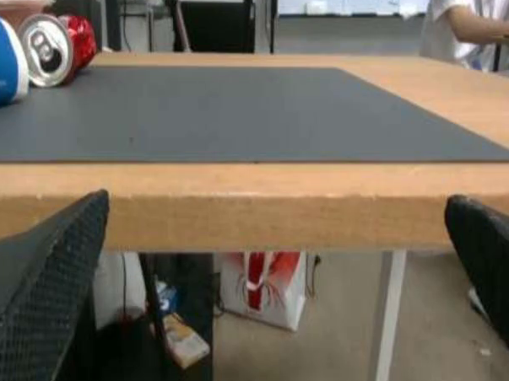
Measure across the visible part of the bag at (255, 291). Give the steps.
Actual size ≈ 29.9 cm
Endpoints: (220, 291), (304, 291)
Size in the image = 304 - 220 = 84 px
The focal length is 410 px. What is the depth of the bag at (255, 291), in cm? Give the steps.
Distance from the camera = focal length * actual size / size in the image = 410 * 29.9 / 84 = 145.9 cm
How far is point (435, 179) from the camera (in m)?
0.202
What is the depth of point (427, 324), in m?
1.465
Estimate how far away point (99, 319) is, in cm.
117.0
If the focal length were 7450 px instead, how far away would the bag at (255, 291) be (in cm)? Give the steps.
Distance from the camera = focal length * actual size / size in the image = 7450 * 29.9 / 84 = 2651.8 cm
